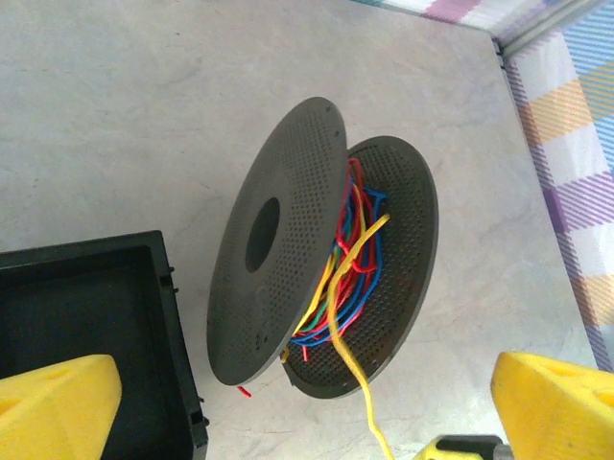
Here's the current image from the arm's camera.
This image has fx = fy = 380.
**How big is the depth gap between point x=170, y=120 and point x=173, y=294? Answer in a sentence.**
Relative to point x=173, y=294, point x=170, y=120 is further back by 10.9 centimeters.

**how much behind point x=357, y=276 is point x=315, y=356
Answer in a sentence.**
The extra depth of point x=315, y=356 over point x=357, y=276 is 3.7 centimeters.

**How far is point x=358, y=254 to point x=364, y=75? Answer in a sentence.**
Point x=358, y=254 and point x=364, y=75 sit about 35.9 centimeters from each other.

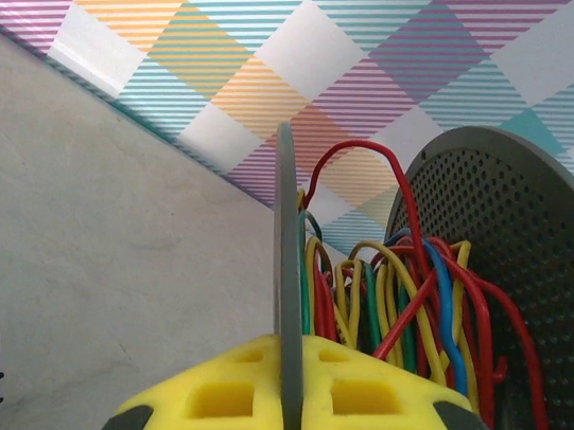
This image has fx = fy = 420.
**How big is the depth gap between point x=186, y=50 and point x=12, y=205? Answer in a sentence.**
Relative to point x=12, y=205, point x=186, y=50 is further back by 7.7 centimeters.

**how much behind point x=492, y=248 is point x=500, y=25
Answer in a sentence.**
The extra depth of point x=500, y=25 over point x=492, y=248 is 25.9 centimeters.

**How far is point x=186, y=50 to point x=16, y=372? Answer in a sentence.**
Point x=186, y=50 and point x=16, y=372 sit about 34.8 centimeters from each other.

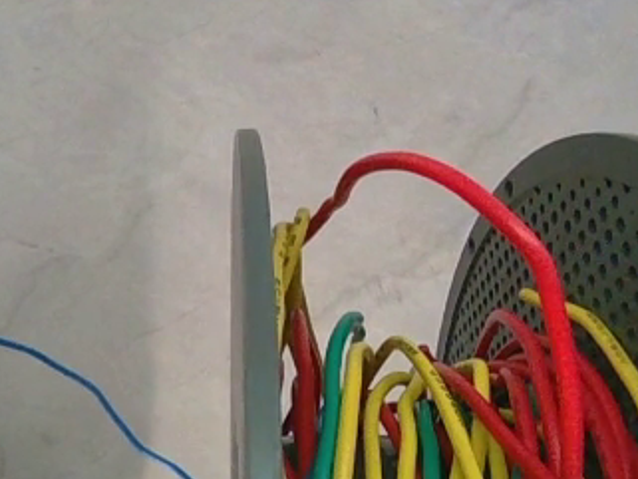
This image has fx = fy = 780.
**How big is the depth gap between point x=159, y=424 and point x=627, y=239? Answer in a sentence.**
Relative to point x=627, y=239, point x=159, y=424 is further back by 25.4 centimeters.

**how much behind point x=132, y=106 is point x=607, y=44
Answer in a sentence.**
The extra depth of point x=607, y=44 over point x=132, y=106 is 14.3 centimeters.

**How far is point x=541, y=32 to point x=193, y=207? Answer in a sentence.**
Point x=541, y=32 and point x=193, y=207 sit about 29.1 centimeters from each other.

